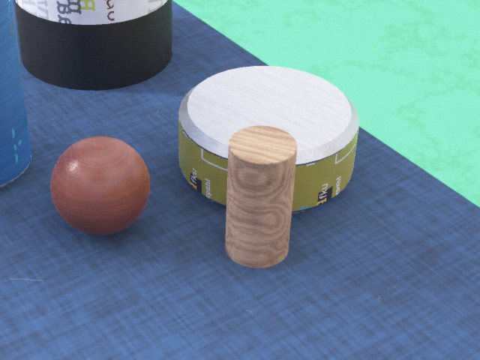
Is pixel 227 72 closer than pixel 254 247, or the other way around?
pixel 254 247

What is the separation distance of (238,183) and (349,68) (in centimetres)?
173.5

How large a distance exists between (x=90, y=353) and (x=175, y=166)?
126 mm

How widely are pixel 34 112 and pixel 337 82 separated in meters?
1.57

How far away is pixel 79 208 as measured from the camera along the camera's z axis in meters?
0.38

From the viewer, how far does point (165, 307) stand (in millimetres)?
366

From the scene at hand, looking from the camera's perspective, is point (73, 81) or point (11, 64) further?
point (73, 81)

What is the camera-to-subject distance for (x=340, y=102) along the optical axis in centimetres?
43.1

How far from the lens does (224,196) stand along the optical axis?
0.41 metres

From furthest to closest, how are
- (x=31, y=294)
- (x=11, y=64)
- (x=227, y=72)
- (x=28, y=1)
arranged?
(x=28, y=1), (x=227, y=72), (x=11, y=64), (x=31, y=294)

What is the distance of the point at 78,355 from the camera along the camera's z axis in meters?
0.34

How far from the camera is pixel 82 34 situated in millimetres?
479

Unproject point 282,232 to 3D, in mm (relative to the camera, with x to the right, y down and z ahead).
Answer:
(18, 22, 380)

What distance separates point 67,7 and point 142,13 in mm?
40

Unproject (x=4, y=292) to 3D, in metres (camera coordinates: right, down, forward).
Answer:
(-0.096, 0.046, 0.370)

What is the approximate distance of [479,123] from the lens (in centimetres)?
189.3

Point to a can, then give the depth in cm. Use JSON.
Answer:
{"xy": [272, 105], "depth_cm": 42.7}

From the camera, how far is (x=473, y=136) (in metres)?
1.85
